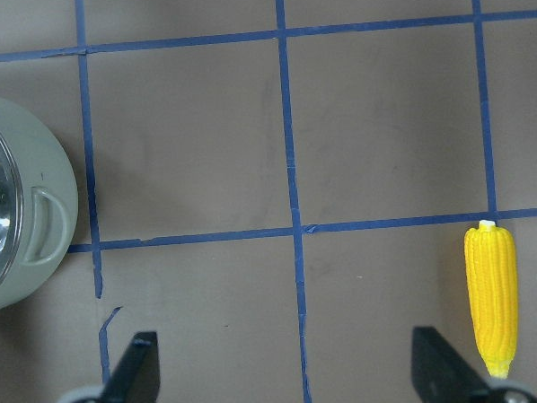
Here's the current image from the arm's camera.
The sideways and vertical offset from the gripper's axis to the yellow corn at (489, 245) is 0.25 m right and 0.04 m down.
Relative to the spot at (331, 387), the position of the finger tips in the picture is higher.
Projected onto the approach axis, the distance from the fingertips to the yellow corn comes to 0.30 m.
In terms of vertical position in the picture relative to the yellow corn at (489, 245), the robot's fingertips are further down.
